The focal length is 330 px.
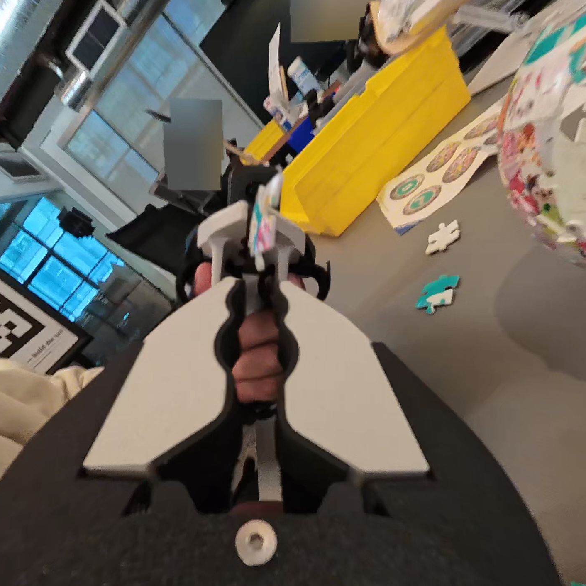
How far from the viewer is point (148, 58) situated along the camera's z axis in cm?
450.1

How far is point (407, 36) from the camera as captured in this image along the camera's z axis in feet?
1.642

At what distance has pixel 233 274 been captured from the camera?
0.210 metres

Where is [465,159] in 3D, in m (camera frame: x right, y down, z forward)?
(0.180, -0.141, 0.387)

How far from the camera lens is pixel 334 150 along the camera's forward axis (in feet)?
1.522

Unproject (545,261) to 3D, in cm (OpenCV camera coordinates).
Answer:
(15.5, -1.8, 22.7)

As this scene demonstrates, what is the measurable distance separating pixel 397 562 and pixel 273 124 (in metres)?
2.115

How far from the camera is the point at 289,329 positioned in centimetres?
9.9

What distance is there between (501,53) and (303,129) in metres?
1.153

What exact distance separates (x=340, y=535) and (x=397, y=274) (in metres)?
0.304

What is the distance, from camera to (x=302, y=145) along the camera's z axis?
5.328ft

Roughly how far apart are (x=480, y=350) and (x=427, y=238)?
15.8 centimetres

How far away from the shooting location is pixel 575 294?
199 mm

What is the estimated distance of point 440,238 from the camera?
1.056ft

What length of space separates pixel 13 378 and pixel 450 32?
98.8 centimetres

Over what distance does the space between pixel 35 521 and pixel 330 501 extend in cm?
4.9

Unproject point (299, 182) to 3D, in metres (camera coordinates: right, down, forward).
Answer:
(0.006, -0.147, 0.462)

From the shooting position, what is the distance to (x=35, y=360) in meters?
0.634
